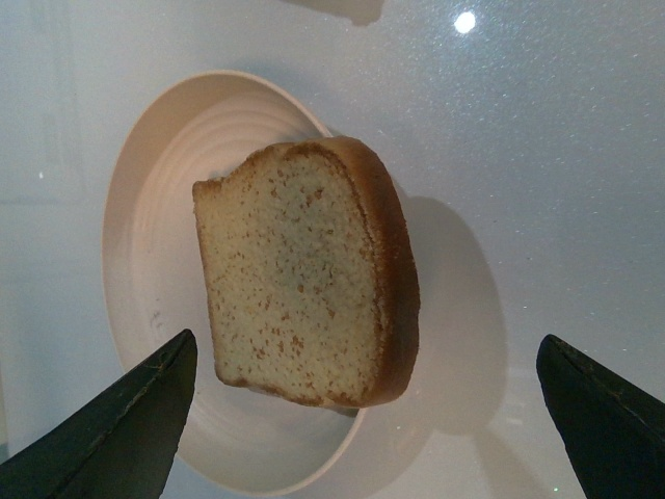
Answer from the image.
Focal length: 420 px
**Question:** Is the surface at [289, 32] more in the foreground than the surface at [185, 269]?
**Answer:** Yes.

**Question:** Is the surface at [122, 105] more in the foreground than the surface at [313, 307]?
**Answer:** No.

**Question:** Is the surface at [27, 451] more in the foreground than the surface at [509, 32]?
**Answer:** Yes.

